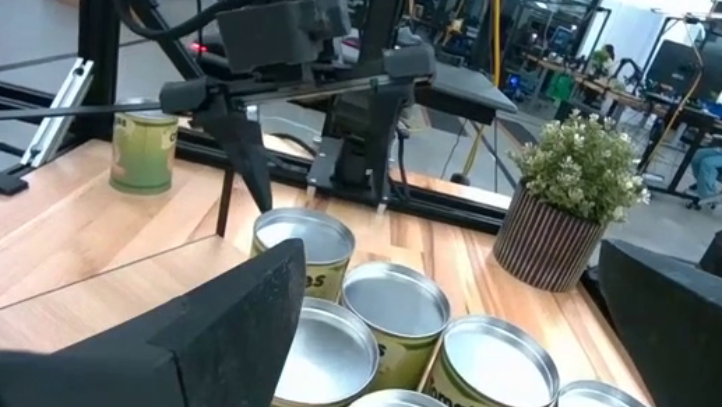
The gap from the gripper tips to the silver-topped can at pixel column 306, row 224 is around 226mm.
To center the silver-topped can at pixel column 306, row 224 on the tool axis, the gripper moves 89mm to the left and 86mm down.
